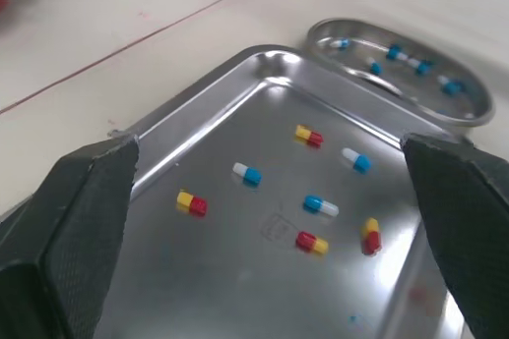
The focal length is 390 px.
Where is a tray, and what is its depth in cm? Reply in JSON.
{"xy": [468, 107], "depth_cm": 34.6}
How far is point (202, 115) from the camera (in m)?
0.288
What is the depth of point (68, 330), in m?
0.063
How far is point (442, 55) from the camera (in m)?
0.392
